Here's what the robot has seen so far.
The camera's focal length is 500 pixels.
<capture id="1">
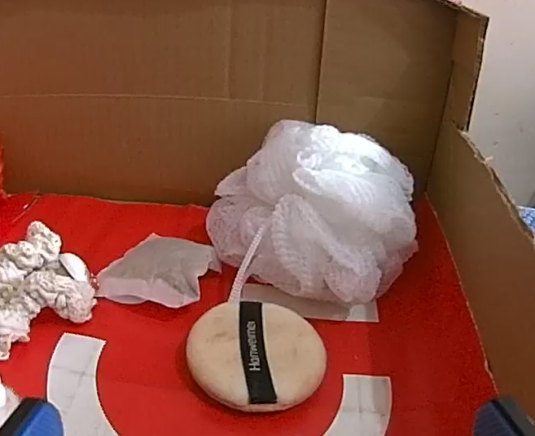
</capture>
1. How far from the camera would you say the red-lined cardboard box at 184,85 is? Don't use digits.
two hundred fifty-nine millimetres
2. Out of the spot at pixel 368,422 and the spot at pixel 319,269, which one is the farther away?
the spot at pixel 319,269
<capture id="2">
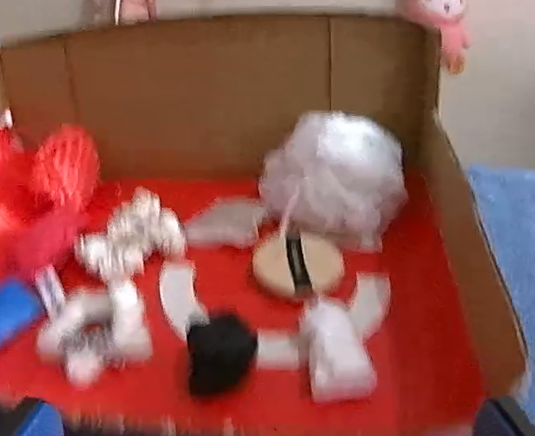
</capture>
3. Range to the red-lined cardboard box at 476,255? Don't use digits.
two hundred seven millimetres
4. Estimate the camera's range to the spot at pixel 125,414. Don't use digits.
two hundred six millimetres
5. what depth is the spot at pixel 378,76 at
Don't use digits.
three hundred forty-five millimetres
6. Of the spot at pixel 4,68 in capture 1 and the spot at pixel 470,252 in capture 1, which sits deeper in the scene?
the spot at pixel 4,68 in capture 1
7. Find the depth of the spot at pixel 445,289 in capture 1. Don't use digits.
two hundred nine millimetres
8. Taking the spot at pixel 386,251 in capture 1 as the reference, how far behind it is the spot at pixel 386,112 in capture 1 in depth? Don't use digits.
forty-four millimetres
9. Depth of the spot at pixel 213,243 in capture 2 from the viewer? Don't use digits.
three hundred twenty-seven millimetres
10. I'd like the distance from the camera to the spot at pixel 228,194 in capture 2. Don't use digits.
three hundred eighty-five millimetres
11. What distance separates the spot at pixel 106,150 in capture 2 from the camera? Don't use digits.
four hundred two millimetres
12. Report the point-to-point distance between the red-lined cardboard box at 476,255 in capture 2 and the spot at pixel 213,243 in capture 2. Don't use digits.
one hundred seventy-five millimetres
